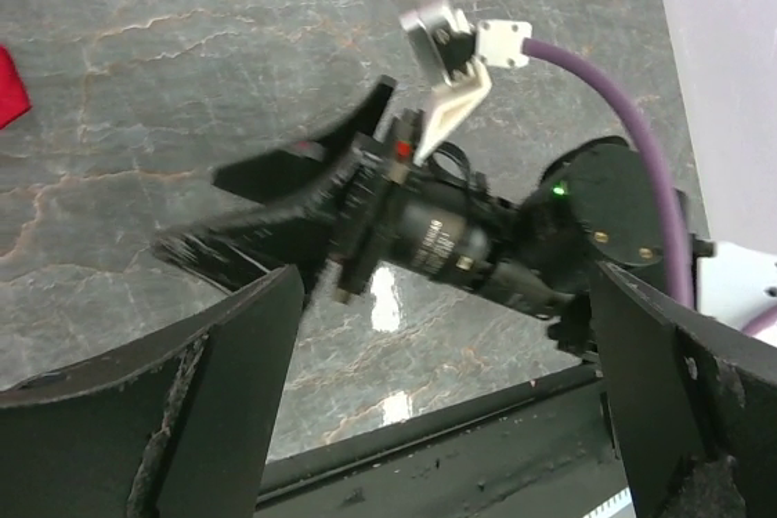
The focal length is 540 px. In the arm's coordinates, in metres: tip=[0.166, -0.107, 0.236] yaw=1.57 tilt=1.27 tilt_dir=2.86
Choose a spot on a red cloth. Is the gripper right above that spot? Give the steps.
Red cloth: pixel (14, 96)
Going straight down, the gripper lands at: (189, 324)
Error right in the image ≈ -0.102 m
Error up in the image ≈ 0.111 m
Image right, in the arm's axes = (cos(yaw), sin(yaw)) = (cos(1.57), sin(1.57)) = (0.001, 1.000)
Image up, in the arm's axes = (-sin(yaw), cos(yaw)) = (-1.000, 0.001)
Move = error right · image right + error up · image up = -0.102 · (0.001, 1.000) + 0.111 · (-1.000, 0.001) = (-0.111, -0.102) m
Target = tip + move = (0.166, -0.107) + (-0.111, -0.102) = (0.055, -0.209) m
Distance to move = √((-0.111)² + (-0.102)²) = 0.151 m
Lined up (within 0.02 m)? 0.151 ≥ 0.02, so no
